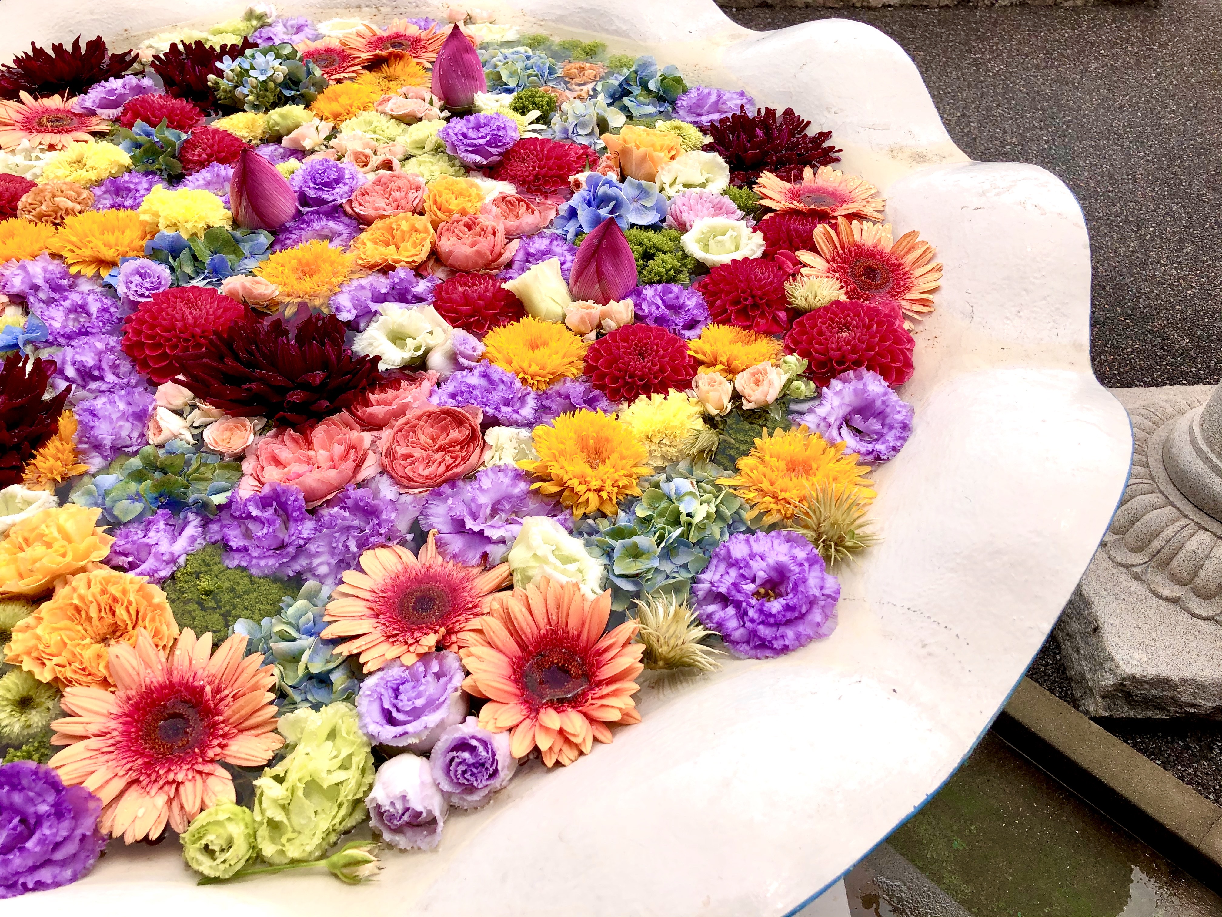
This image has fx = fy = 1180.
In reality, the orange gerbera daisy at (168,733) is 0.111 m wide.
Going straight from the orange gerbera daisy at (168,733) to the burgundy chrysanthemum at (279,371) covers 0.214 m.
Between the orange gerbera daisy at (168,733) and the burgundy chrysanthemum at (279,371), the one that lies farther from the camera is the burgundy chrysanthemum.
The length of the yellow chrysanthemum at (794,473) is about 0.081 m.
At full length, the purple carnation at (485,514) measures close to 0.072 m.
